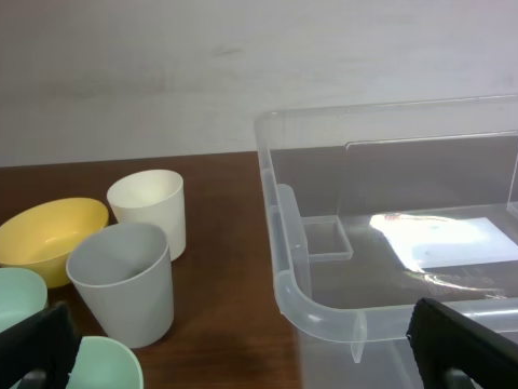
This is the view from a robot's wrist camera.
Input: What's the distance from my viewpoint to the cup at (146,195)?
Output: 37.7 cm
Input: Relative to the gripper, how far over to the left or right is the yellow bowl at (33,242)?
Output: Left 24.6 cm
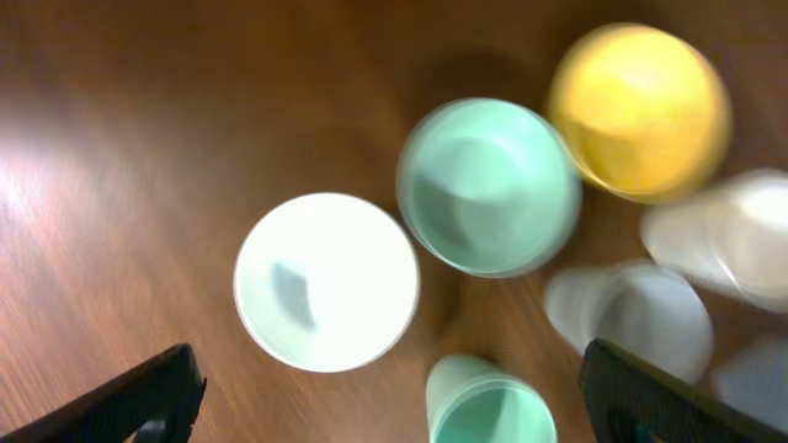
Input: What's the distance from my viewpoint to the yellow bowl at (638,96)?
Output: 32.7 cm
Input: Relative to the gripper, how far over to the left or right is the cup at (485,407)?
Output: Right 5.9 cm
